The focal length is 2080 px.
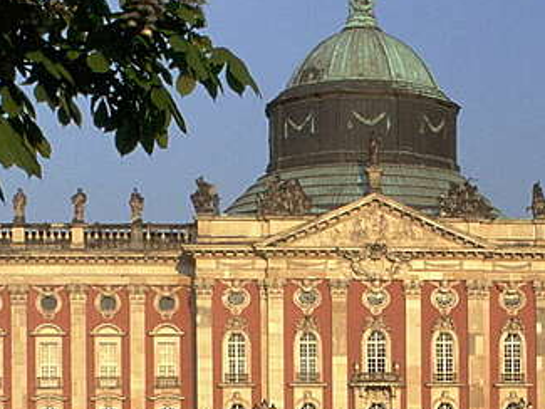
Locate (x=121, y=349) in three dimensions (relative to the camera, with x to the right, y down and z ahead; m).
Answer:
(-5.25, 5.09, 74.47)

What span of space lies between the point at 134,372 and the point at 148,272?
3.56 m

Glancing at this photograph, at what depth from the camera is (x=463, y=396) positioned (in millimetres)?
73494

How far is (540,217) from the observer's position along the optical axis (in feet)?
245

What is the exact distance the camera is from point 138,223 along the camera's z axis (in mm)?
75225

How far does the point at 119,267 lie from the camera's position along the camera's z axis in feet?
244

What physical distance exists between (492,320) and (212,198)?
10925mm

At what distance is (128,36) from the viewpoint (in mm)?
7926

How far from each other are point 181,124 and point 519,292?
66908mm

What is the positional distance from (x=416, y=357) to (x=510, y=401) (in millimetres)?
3727

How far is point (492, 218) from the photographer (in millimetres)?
74818

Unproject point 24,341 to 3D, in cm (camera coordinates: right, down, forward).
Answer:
(-861, 477, 7444)

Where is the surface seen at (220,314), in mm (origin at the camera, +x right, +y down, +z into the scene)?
(-1773, 3834, 73558)

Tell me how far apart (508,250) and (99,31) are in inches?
2620

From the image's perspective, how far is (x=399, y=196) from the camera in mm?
79145

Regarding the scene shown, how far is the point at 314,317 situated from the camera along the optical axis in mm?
73529

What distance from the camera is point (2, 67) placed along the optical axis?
7991 mm
